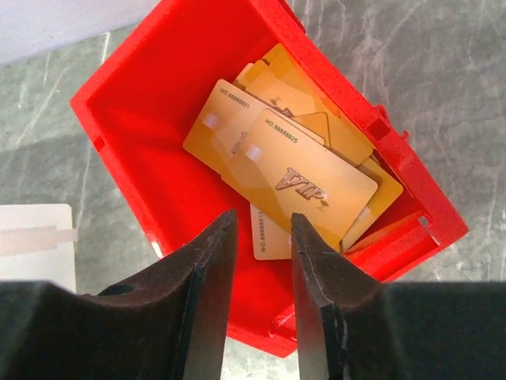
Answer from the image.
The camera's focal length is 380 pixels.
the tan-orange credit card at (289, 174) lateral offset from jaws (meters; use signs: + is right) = +0.013
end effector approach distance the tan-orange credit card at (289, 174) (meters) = 0.064
